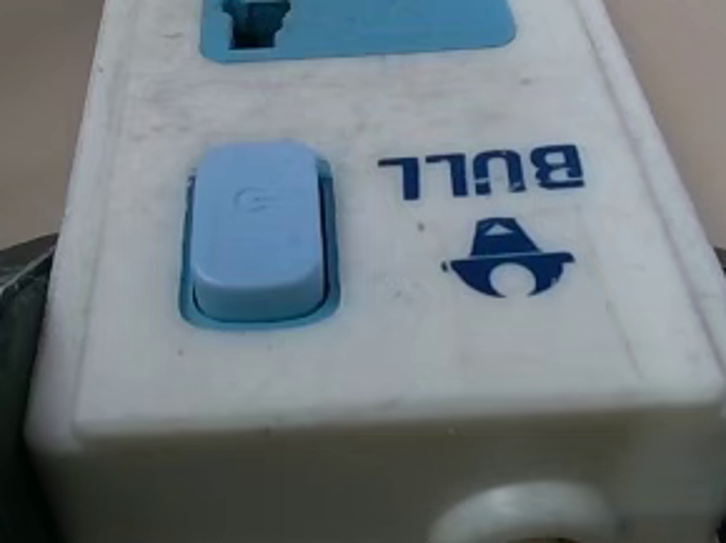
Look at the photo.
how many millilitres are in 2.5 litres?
there are 2500 millilitres in 2.5 litres.

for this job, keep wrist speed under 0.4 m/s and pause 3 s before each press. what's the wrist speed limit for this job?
the wrist speed limit is 0.4 m/s.

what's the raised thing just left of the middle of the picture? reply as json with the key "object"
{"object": "blue power switch"}

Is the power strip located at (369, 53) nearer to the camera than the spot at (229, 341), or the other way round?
The spot at (229, 341).

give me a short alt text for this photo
close-up of a white and blue power strip

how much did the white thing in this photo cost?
i can't tell what it cost from a photo.

